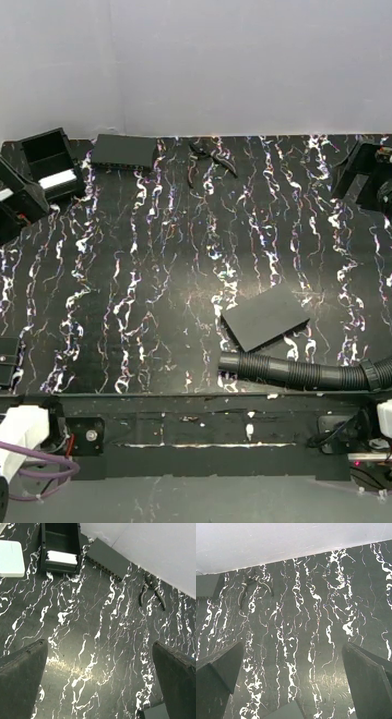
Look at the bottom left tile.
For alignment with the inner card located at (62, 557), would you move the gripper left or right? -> Left.
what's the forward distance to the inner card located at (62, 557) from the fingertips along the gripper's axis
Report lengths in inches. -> Approx. 15.9 inches.
